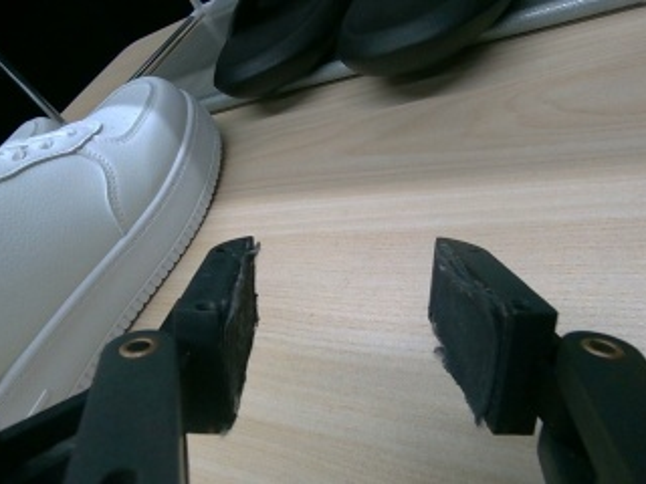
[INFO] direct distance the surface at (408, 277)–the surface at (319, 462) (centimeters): 7
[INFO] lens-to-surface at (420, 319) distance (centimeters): 15
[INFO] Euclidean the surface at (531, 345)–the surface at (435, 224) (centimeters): 10
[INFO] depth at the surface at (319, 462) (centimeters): 13
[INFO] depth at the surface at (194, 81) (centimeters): 38
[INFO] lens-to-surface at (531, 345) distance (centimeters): 7
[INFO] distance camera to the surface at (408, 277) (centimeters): 16
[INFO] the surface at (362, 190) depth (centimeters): 20
